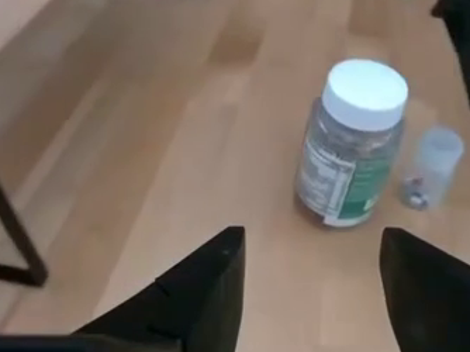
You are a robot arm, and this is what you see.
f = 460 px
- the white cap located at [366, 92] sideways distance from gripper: 0.045 m right
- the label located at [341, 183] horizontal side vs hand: right
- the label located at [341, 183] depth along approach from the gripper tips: 0.182 m
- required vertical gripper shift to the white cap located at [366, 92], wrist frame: 0.010 m up
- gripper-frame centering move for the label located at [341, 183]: 0.035 m right, 0.052 m down
